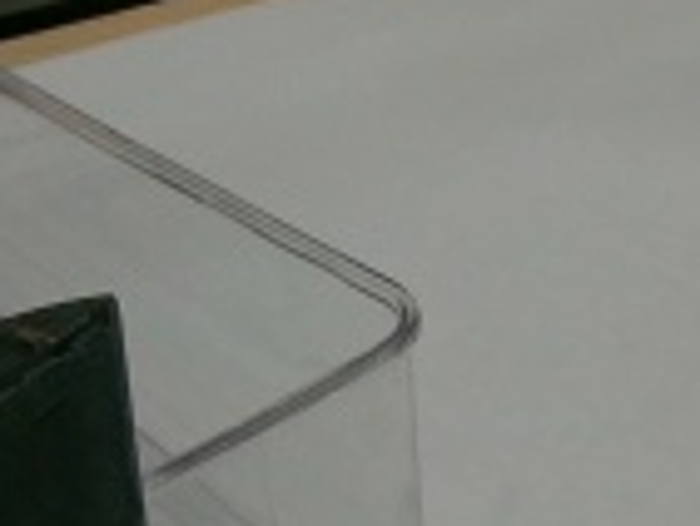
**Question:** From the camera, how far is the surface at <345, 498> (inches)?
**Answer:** Maybe 5.4 inches.

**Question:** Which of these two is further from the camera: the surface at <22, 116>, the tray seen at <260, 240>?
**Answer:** Looks like the surface at <22, 116>.

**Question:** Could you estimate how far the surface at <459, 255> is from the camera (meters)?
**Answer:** 0.307 meters from the camera.

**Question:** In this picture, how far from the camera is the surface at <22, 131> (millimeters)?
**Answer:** The depth is 224 millimeters.

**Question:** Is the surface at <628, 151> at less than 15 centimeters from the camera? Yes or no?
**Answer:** no

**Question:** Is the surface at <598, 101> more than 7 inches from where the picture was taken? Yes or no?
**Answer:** yes

